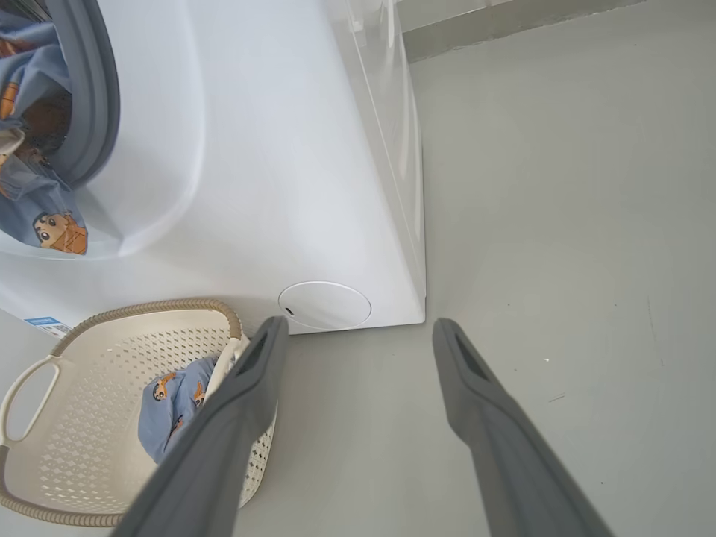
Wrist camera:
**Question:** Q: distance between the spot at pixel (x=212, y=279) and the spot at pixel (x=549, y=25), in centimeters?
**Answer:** 84.3 cm

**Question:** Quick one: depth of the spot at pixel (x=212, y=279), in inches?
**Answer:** 15.1 in

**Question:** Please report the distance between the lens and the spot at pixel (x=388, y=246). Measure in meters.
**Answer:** 0.326 m

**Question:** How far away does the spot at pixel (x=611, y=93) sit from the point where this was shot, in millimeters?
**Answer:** 581 mm

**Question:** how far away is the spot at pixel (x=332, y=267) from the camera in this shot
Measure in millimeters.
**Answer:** 354 mm

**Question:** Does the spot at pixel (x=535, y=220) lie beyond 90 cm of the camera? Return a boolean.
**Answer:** false

